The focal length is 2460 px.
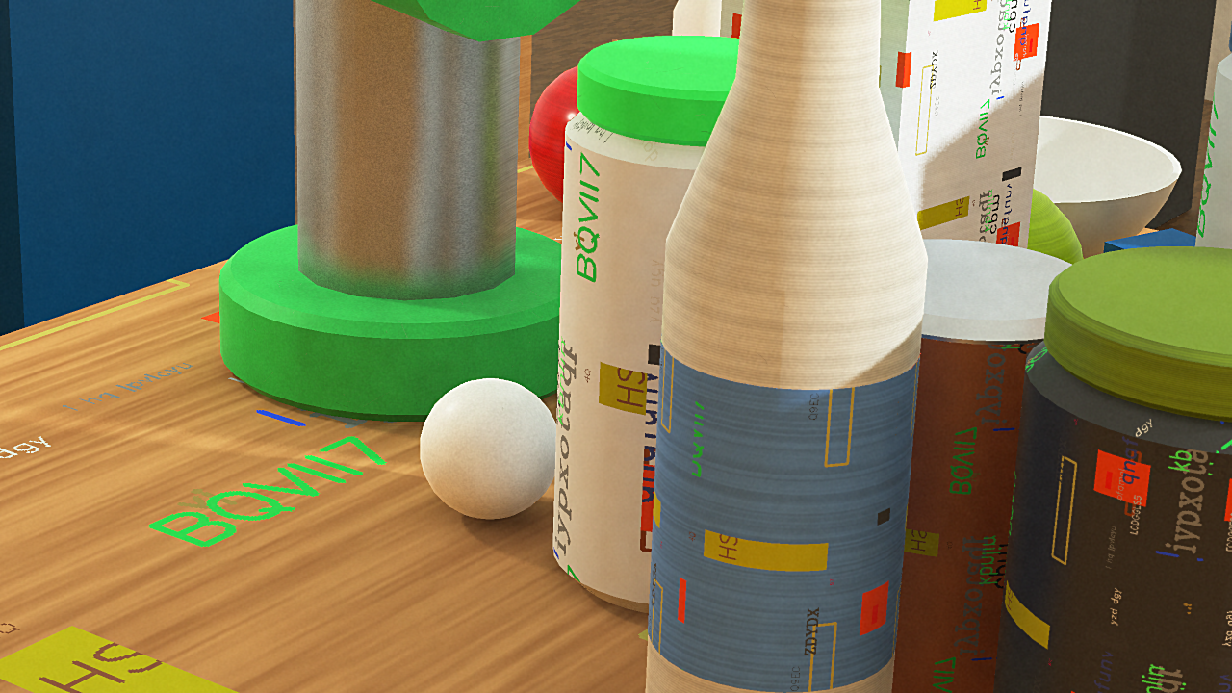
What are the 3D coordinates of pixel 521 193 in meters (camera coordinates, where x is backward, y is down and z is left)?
(-1.081, -0.067, 0.042)

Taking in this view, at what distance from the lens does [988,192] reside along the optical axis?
0.75m

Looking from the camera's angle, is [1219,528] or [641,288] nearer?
[1219,528]

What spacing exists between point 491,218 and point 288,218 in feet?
6.04

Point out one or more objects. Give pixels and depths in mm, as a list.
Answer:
- ball [489, 449]: 727 mm

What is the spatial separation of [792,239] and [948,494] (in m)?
0.11

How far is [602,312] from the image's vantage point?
66.7 centimetres

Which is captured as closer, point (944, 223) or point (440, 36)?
point (944, 223)

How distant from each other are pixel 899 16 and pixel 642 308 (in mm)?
120

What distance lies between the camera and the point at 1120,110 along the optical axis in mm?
3787

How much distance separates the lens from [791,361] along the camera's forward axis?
540mm

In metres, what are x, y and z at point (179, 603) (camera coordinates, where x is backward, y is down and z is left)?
(-0.690, 0.072, 0.123)

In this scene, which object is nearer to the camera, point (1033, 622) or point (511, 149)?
point (1033, 622)

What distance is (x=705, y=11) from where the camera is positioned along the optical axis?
1.07 m

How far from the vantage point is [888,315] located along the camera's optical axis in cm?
54.4

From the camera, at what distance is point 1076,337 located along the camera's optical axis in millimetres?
531

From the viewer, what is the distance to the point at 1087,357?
528 millimetres

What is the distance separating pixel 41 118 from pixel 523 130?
2.649 feet
